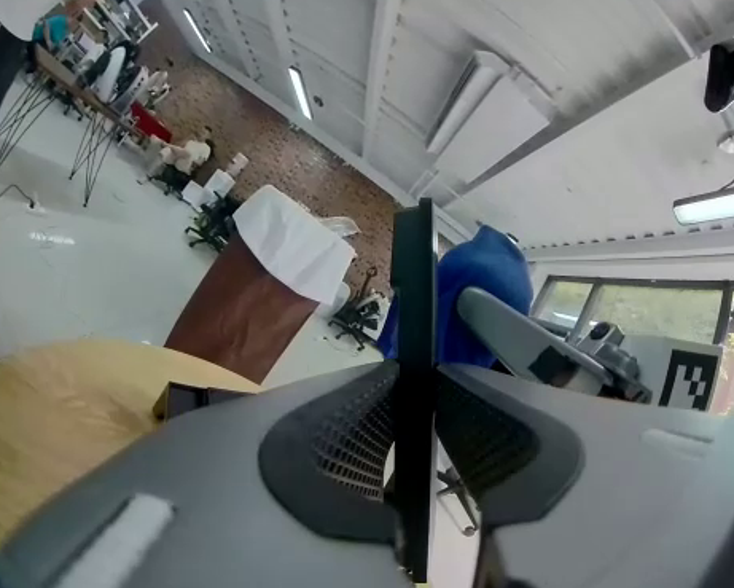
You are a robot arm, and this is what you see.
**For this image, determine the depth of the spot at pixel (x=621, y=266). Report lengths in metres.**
1.801 m

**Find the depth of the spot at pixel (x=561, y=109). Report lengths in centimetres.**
113.0 cm

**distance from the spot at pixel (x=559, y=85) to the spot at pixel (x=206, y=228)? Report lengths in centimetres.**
404.8 cm

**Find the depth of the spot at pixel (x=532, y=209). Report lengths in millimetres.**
2518 mm

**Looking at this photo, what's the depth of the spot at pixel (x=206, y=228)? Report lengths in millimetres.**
2889 mm

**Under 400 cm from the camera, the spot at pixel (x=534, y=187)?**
yes

